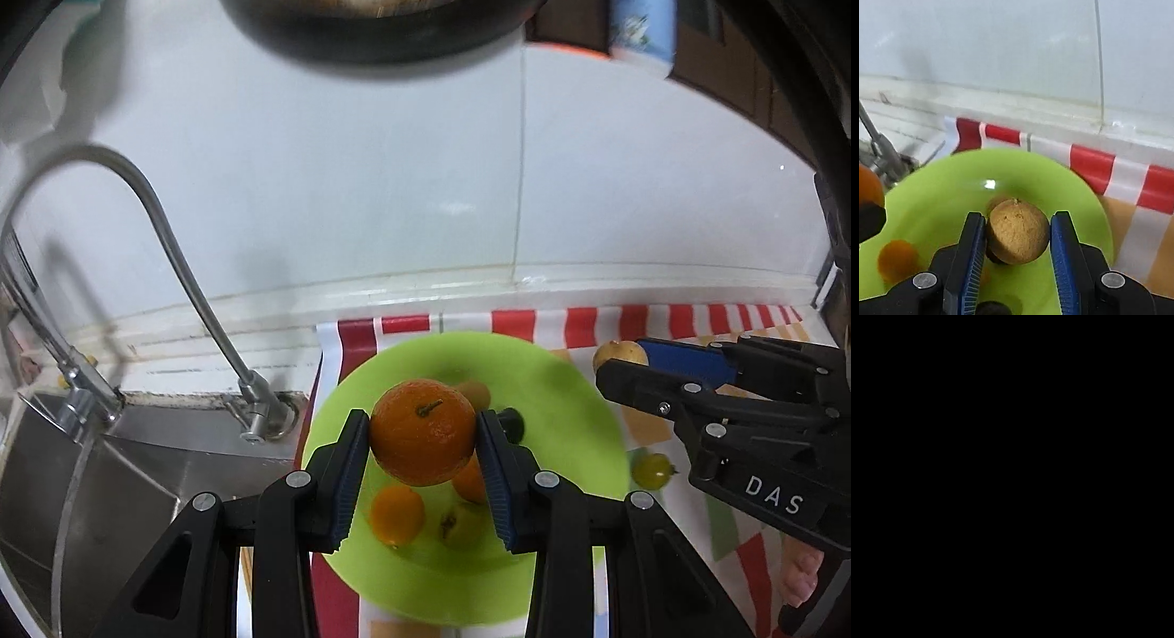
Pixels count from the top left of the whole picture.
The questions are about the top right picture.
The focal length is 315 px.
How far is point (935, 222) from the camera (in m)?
0.272
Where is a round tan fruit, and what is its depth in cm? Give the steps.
Pixel: (1017, 237)
Endpoints: (986, 231), (1048, 231)
Span in the image = 1048 − 986 = 62 px
Actual span ≈ 2.2 cm
Depth = focal length × actual span / span in the image = 315 × 2.2 / 62 = 11.2 cm
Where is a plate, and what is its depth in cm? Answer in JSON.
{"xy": [932, 214], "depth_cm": 27.9}
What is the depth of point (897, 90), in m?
0.398
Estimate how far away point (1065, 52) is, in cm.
24.8
